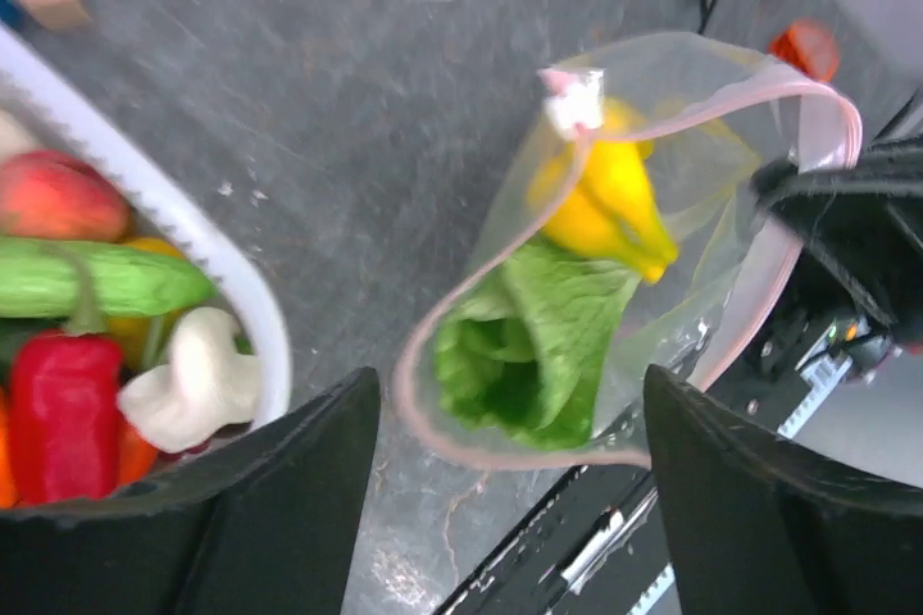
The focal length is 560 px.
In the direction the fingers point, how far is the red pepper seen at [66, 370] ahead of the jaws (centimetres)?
about 7.5 cm
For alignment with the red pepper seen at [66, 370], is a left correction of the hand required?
yes
